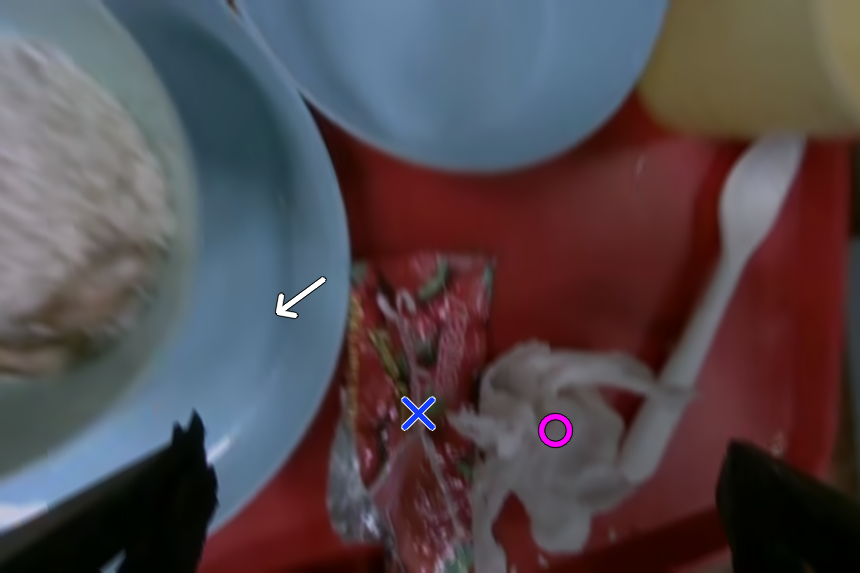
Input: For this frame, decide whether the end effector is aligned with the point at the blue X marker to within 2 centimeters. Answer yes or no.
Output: no
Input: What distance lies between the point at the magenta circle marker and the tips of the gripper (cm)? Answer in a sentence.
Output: Right now, the point at the magenta circle marker is 11.3 centimeters from the gripper tips.
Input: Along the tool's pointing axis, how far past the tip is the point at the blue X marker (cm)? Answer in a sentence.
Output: The approach depth from the fingertips to the point at the blue X marker is about 7.3 centimeters.
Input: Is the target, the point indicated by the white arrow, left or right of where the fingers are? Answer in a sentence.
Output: The point indicated by the white arrow lies to the gripper's left.
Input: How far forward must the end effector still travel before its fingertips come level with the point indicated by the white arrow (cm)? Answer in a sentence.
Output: Ignoring sideways offset, the point indicated by the white arrow is ahead of the fingertips along the gripper's pointing direction by 7.7 centimeters.
